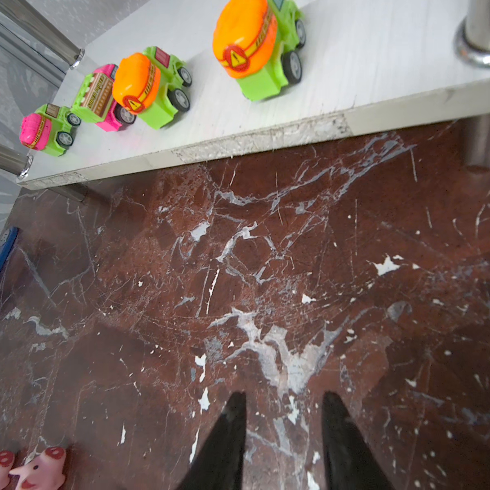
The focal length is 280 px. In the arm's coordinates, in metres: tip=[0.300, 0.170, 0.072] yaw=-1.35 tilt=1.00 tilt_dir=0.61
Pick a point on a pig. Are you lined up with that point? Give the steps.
Pig: at (43, 466)
Where the gripper would land if it went straight down: (339, 396)
Gap right in the image ≈ -0.241 m
Gap up in the image ≈ -0.050 m
Image right, in the arm's axes = (cos(yaw), sin(yaw)) = (cos(-1.35), sin(-1.35)) = (0.219, -0.976)
Image up, in the arm's axes = (-sin(yaw), cos(yaw)) = (0.976, 0.219)
Move = gap right × image right + gap up × image up = -0.241 × (0.219, -0.976) + (-0.050) × (0.976, 0.219) = (-0.102, 0.224) m
Goal = tip + move = (0.300, 0.170) + (-0.102, 0.224) = (0.198, 0.394) m
Length of the move = √((-0.102)² + 0.224²) = 0.246 m
Lined up (within 0.02 m)? 0.246 ≥ 0.02, so no
